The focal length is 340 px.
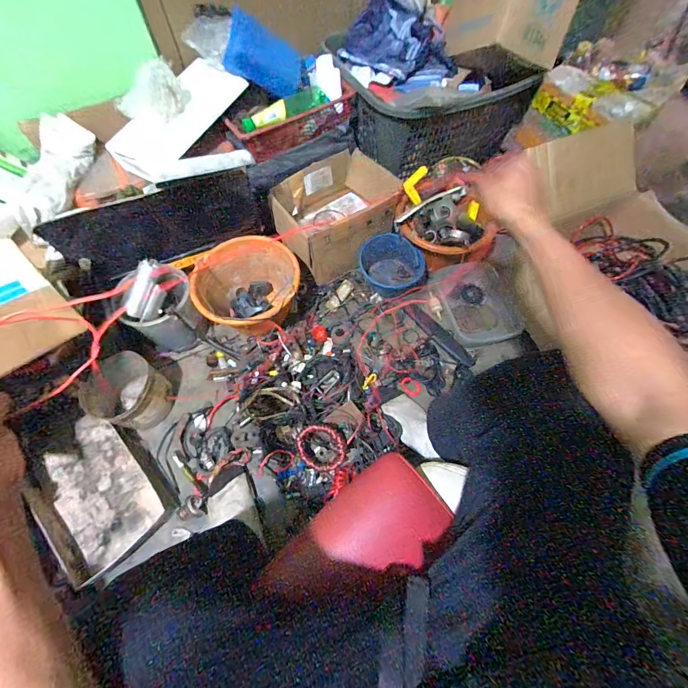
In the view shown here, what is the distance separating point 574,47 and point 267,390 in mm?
1285

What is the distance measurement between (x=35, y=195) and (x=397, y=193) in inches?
32.68

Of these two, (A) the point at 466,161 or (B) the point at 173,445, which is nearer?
(B) the point at 173,445

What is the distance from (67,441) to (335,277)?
74.7 cm

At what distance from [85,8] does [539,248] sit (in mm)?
1023

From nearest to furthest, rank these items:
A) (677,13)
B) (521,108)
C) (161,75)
(161,75), (521,108), (677,13)

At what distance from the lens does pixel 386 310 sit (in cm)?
95.6

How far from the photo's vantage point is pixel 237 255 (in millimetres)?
900

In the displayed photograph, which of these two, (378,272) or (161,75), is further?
(378,272)

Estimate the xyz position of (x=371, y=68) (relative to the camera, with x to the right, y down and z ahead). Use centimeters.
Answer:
(7.4, -74.2, 92.0)

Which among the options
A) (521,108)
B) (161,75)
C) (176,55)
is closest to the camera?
(161,75)

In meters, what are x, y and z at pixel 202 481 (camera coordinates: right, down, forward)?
(-0.314, 0.306, 0.759)

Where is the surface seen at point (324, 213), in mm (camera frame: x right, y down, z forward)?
(-59, -389, 1019)

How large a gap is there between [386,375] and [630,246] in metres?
0.701

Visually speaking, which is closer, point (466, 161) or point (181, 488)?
point (181, 488)

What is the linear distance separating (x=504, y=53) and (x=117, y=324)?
1163 mm

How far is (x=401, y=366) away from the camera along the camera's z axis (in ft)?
2.768

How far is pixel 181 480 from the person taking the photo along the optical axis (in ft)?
2.511

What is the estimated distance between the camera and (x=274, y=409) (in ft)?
2.535

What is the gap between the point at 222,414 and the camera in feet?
2.694

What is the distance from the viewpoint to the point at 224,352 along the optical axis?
0.888 m

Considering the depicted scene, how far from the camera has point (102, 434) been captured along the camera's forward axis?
789 mm

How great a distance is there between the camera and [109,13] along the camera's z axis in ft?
2.401
